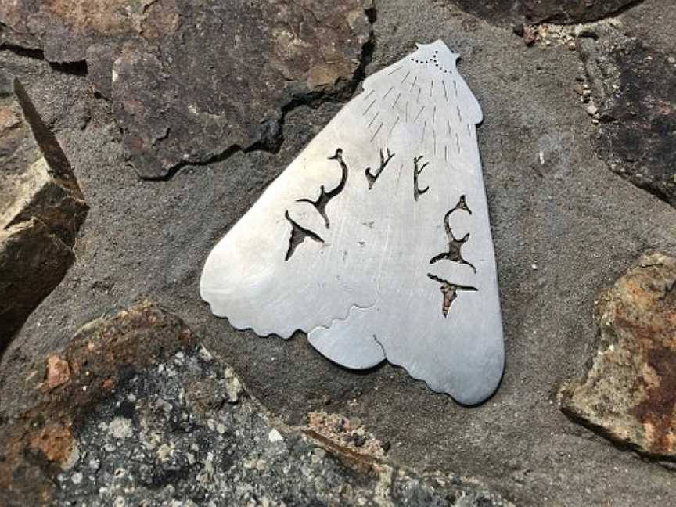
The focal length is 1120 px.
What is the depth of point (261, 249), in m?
0.482
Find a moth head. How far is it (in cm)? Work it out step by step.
Location: (436, 56)
Edge pixels: (415, 52), (455, 62)
Apparent span = sqrt((455 - 415)^2 + (62 - 52)^2) = 41 px
Actual span: about 1.9 cm
Distance from the camera = focal length * actual span / apparent span = 1120 * 1.9 / 41 = 51.9 cm
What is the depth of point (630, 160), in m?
0.517
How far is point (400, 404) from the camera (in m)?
0.482
